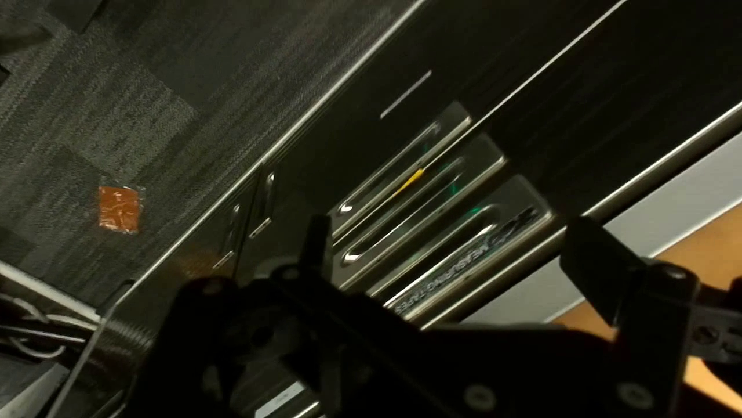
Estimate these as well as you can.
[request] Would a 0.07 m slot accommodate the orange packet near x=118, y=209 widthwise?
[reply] No
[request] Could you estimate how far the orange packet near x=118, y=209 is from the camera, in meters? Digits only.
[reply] 1.280
